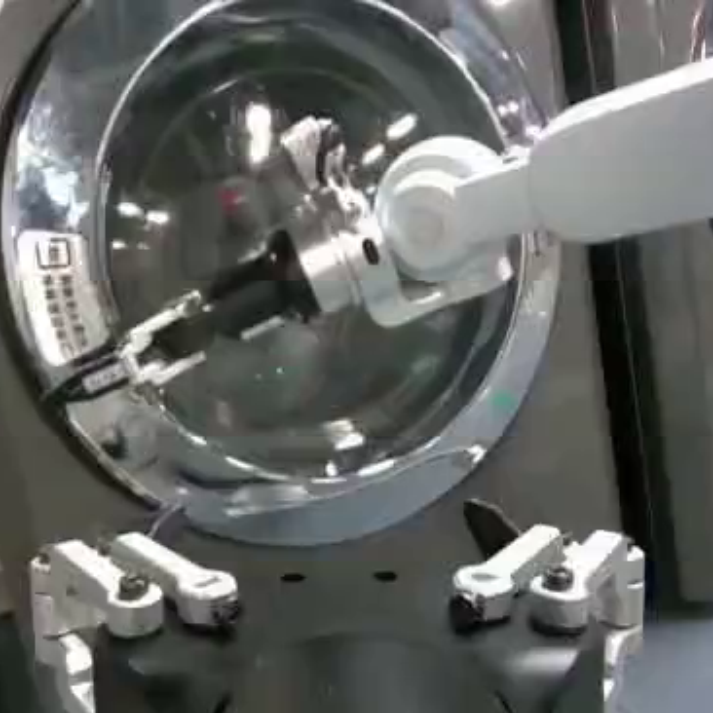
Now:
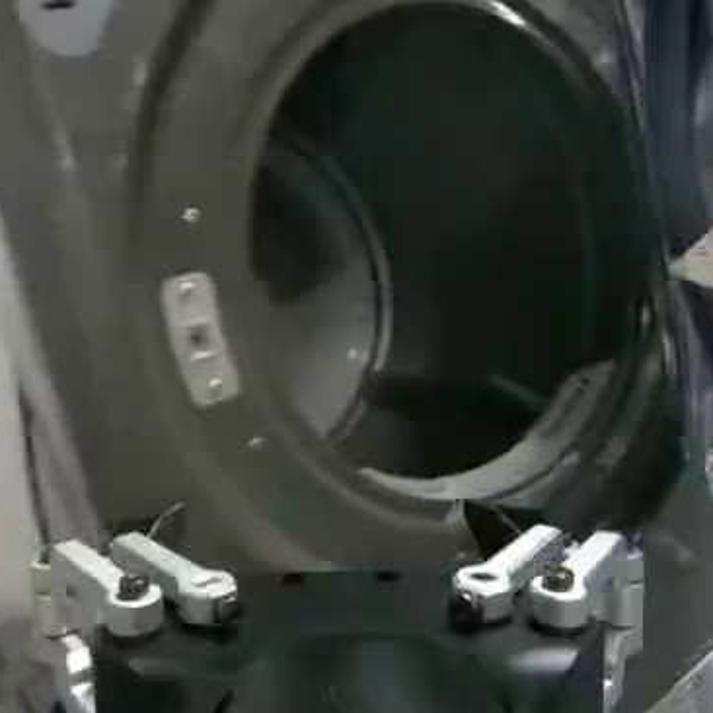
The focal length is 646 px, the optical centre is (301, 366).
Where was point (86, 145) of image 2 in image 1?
out of view
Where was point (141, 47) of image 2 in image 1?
[2, 79]
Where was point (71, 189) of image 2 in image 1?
out of view
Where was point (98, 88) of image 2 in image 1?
out of view
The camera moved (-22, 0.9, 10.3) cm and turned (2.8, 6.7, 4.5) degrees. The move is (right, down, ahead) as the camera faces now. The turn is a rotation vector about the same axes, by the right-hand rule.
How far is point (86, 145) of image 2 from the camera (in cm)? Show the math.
In image 1: out of view, so can't triangulate
Depth ~ 38.0 cm
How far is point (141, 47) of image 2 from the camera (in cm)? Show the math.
In image 1: (2, 79)
Lens distortion: small
Corrected for the turn = (2, 79) rotated by (-2.8, -6.7, -4.5) degrees = (-110, 127)
Parallax in x = -110 - 141 = -251 px
Pixels from centre = -110 - 301 = -411 px
Depth = (focal length * move right - pixels from centre * move ahead) / parallax = (646 * (-22) - (-411) * 10.3) / (-251) = (-14212 - (-4233.3)) / (-251) = -9978.7 / (-251) = 39.8 cm
